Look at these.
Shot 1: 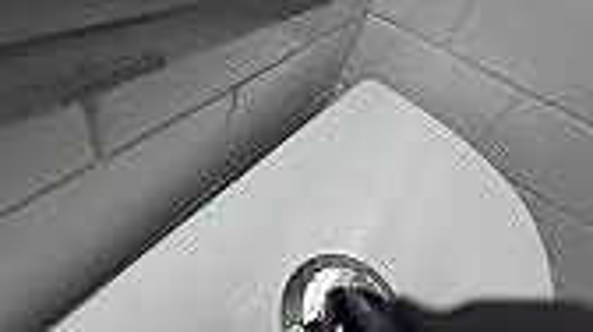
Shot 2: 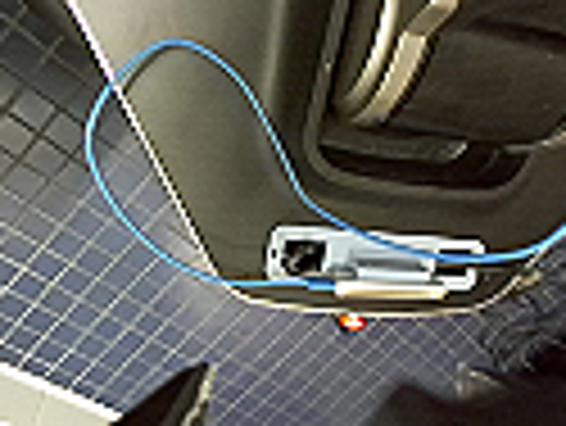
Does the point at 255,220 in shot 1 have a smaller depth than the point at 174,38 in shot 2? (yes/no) yes
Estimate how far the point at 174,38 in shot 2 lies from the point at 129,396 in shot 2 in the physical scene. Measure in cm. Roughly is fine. 73 cm
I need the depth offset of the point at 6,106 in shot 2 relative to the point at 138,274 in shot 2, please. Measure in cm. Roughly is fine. -14 cm
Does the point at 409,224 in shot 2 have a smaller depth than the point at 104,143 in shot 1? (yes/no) no
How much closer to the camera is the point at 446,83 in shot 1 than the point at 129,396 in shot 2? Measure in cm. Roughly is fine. 45 cm
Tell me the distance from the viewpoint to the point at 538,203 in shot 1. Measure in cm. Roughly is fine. 33 cm
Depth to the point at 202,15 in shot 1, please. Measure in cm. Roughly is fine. 12 cm
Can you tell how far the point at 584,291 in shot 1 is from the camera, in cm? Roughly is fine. 34 cm
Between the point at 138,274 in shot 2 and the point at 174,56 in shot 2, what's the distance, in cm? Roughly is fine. 48 cm
